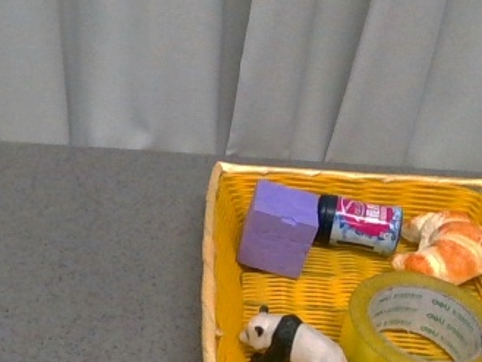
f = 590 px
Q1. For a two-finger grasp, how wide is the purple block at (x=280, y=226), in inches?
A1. 2.4 in

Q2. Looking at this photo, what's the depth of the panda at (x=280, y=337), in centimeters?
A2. 42.5 cm

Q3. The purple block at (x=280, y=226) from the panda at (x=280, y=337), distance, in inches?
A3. 4.6 in

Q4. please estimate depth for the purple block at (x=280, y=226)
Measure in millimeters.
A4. 509 mm

